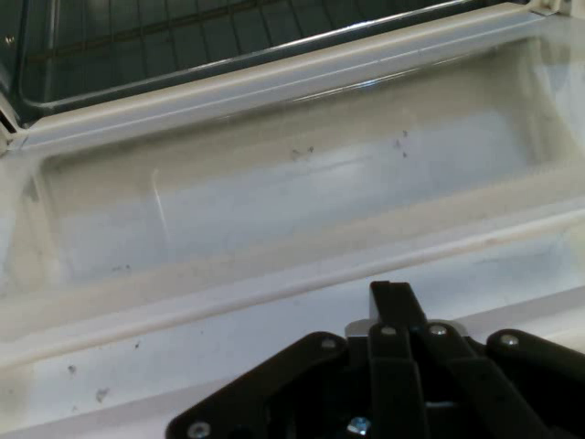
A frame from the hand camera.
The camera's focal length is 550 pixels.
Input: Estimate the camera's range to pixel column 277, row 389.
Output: Approx. 4.5 inches
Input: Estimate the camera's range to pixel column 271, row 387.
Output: Approx. 4.5 inches
